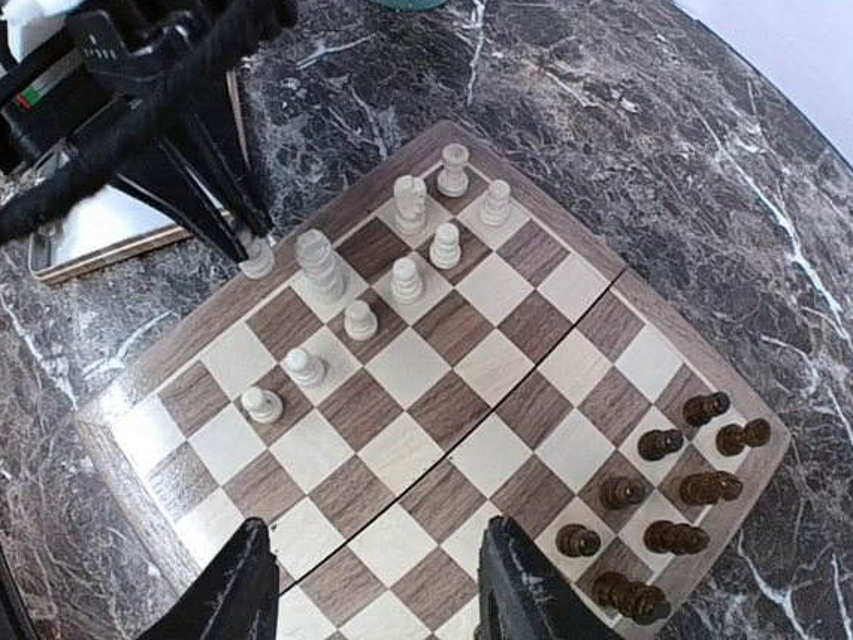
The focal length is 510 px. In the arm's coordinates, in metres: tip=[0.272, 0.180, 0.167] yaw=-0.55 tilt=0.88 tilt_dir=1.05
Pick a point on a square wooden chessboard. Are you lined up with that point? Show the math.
Square wooden chessboard: pixel (501, 394)
Going straight down, the gripper lands at: (389, 523)
Error right in the picture ≈ 0.054 m
Error up in the picture ≈ 0.060 m
Picture right, in the arm's axes = (cos(yaw), sin(yaw)) = (cos(-0.55), sin(-0.55)) = (0.853, -0.523)
Picture up, in the arm's axes = (-sin(yaw), cos(yaw)) = (0.523, 0.853)
Move = error right · picture right + error up · picture up = 0.054 · (0.853, -0.523) + 0.060 · (0.523, 0.853) = (0.077, 0.023) m
Target = tip + move = (0.272, 0.180) + (0.077, 0.023) = (0.349, 0.203) m
Distance to move = √(0.077² + 0.023²) = 0.080 m
Lined up (within 0.02 m)? 0.080 ≥ 0.02, so no
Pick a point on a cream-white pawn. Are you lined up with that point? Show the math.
Cream-white pawn: pixel (262, 404)
Going straight down, the gripper lands at: (389, 523)
Error right in the picture ≈ -0.055 m
Error up in the picture ≈ 0.052 m
Picture right, in the arm's axes = (cos(yaw), sin(yaw)) = (cos(-0.55), sin(-0.55)) = (0.853, -0.523)
Picture up, in the arm's axes = (-sin(yaw), cos(yaw)) = (0.523, 0.853)
Move = error right · picture right + error up · picture up = -0.055 · (0.853, -0.523) + 0.052 · (0.523, 0.853) = (-0.020, 0.073) m
Target = tip + move = (0.272, 0.180) + (-0.020, 0.073) = (0.252, 0.253) m
Distance to move = √((-0.020)² + 0.073²) = 0.076 m
Lined up (within 0.02 m)? 0.076 ≥ 0.02, so no
